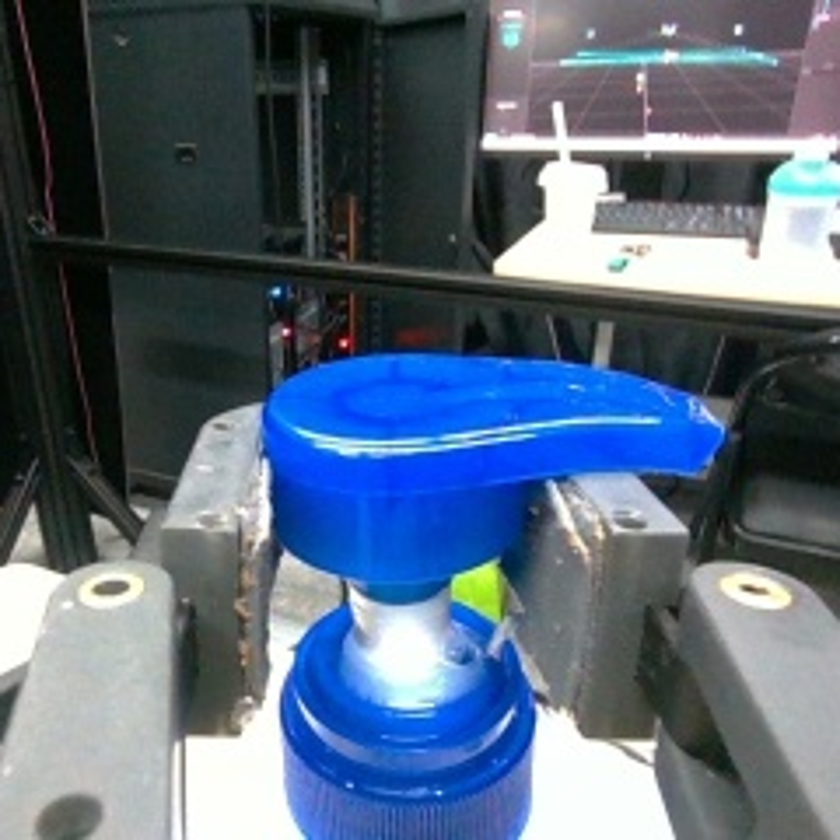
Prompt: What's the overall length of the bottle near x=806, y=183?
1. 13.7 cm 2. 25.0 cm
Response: 1.

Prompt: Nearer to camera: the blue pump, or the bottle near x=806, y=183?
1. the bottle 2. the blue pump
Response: 2.

